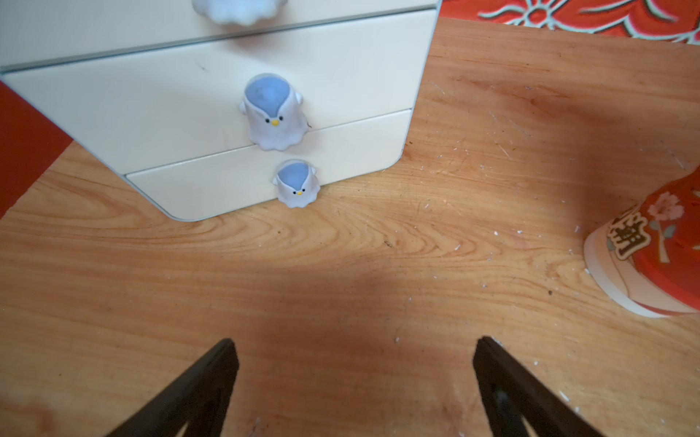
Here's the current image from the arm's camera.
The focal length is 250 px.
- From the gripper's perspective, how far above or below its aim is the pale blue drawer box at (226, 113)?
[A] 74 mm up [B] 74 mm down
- A
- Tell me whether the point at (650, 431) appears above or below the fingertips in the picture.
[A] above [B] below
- B
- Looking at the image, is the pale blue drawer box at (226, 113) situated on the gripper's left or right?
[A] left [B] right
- A
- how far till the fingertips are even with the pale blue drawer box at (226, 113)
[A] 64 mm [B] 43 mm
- A
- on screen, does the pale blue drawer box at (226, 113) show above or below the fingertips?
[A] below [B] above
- B
